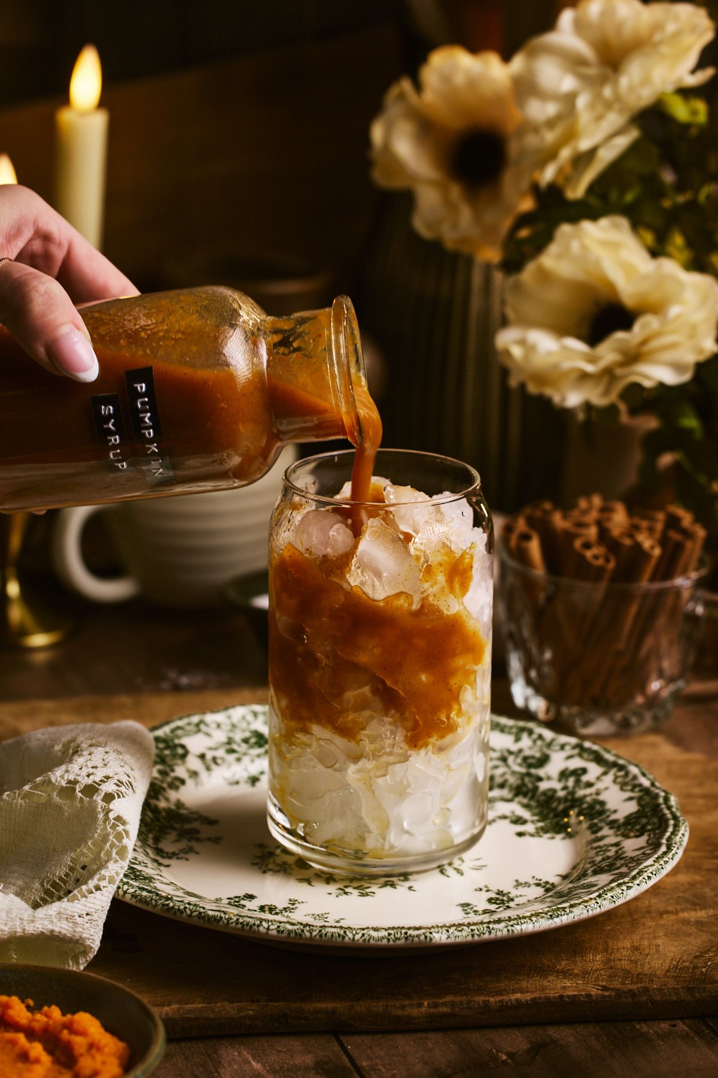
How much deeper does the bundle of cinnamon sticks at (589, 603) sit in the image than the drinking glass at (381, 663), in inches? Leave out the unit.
6.2

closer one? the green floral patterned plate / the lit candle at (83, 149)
green floral patterned plate

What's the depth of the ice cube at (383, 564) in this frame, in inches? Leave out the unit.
24.8

